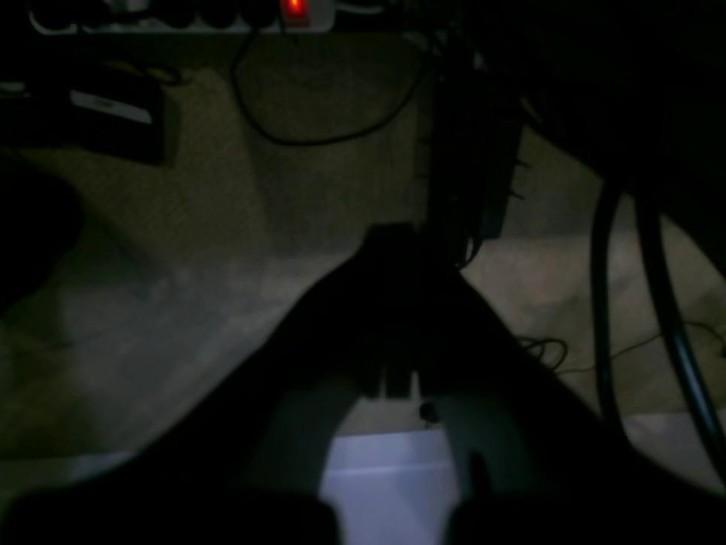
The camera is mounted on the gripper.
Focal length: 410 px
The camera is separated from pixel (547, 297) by 71.5 cm.
